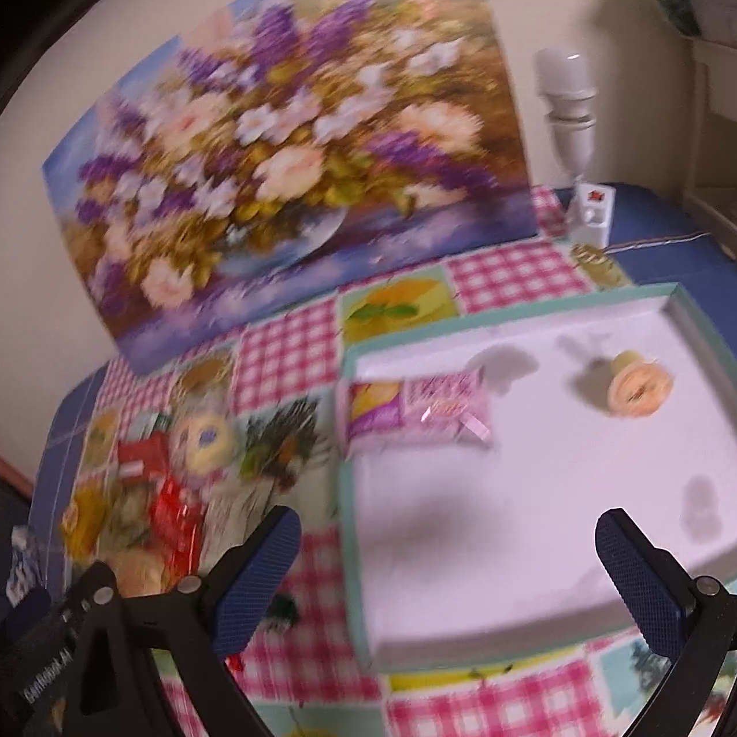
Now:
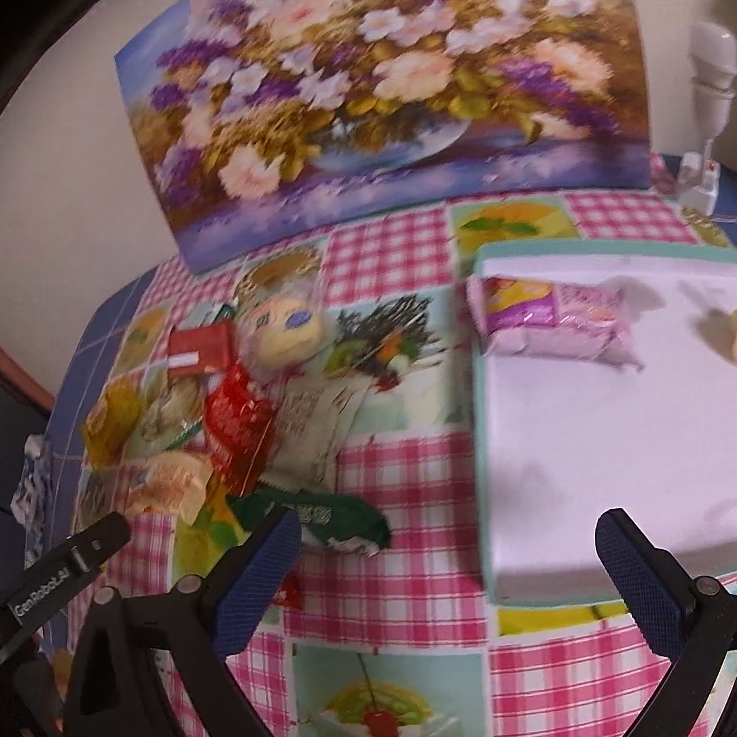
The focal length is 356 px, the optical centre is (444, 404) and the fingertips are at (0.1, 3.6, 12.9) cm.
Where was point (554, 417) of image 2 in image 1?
[418, 505]
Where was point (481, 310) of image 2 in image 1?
[343, 417]
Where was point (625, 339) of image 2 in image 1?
[474, 425]
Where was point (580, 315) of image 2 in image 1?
[426, 411]
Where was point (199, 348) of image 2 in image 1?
[142, 458]
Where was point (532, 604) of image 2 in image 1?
[411, 668]
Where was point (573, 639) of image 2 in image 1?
[456, 695]
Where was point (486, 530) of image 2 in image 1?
[362, 610]
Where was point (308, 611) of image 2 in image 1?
[248, 675]
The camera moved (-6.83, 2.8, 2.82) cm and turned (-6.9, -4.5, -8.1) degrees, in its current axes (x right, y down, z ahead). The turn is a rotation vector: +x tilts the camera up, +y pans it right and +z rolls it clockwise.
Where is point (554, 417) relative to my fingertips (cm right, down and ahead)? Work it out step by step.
In image 1: (418, 505)
Lens distortion: small
Without the rotation = (418, 505) rotated by (6.9, 4.5, 8.1) degrees = (436, 457)
Disparity in x = 436 − 554 = -118 px
Pixels from centre = 436 − 444 = -8 px
Depth = (focal length × move right − pixels from centre × move ahead) ÷ disparity = (356 × (-6.83) − (-8) × 2.82) ÷ (-118) = (-2431.48 − (-22.56)) ÷ (-118) = -2408.92 ÷ (-118) = 20.4 cm
Right of the camera ≈ 6.5 cm
Down from the camera ≈ 0.8 cm
From the fingertips = (right, down, depth) − fingertips = (6.5, 0.8, 20.4) − (0.1, 3.6, 12.9) = (6.4, -2.8, 7.5) cm
Between the fingers? no
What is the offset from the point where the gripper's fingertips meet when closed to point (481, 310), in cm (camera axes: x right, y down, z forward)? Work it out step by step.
In image 1: (343, 417)
Lens distortion: small
Without the rotation = (343, 417) rotated by (6.9, 4.5, 8.1) degrees = (374, 362)
Disparity in x = 374 − 481 = -107 px
Pixels from centre = 374 − 444 = -70 px
Depth = (focal length × move right − pixels from centre × move ahead) ÷ disparity = (356 × (-6.83) − (-70) × 2.82) ÷ (-107) = (-2431.48 − (-197.4)) ÷ (-107) = -2234.08 ÷ (-107) = 20.9 cm
Right of the camera ≈ 2.2 cm
Down from the camera ≈ -5.7 cm
From the fingertips = (right, down, depth) − fingertips = (2.2, -5.7, 20.9) − (0.1, 3.6, 12.9) = (2.1, -9.3, 8.0) cm
Between the fingers? no
